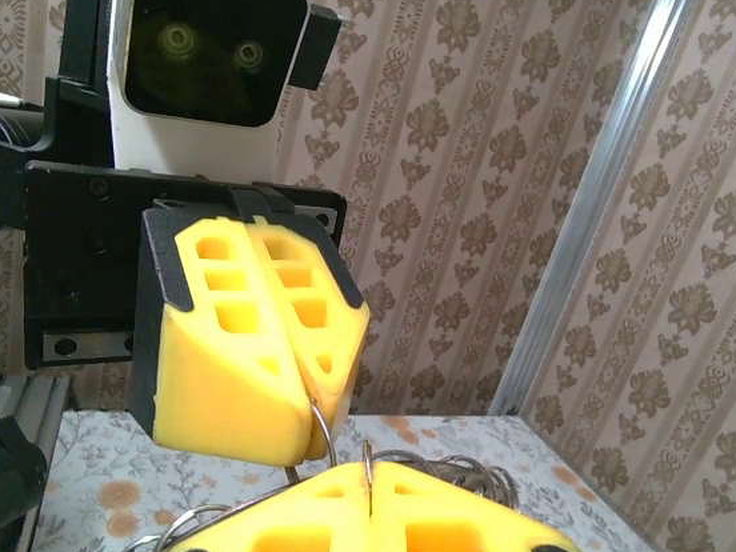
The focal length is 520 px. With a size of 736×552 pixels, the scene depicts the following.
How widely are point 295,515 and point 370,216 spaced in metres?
0.685

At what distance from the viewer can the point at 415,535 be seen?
0.070 m

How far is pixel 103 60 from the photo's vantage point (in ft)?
0.690

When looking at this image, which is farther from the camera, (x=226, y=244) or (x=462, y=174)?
(x=462, y=174)

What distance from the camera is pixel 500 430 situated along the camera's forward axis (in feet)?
2.780

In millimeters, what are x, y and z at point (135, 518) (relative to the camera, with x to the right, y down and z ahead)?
(-227, 236, 495)

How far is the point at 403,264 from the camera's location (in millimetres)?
797

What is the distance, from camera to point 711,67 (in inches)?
28.39

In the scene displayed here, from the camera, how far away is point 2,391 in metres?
0.611

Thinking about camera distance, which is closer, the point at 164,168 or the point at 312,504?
the point at 312,504

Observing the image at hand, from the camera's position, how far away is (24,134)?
0.239 m

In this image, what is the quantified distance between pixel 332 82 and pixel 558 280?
1.655 ft

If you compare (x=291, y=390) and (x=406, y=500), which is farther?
(x=291, y=390)

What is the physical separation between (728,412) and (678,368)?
8.4cm

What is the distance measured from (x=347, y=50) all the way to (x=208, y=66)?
1.847ft

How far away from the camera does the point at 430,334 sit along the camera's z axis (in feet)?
2.842

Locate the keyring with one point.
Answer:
(326, 431)

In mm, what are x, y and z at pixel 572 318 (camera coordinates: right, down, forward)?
(349, 72, 889)
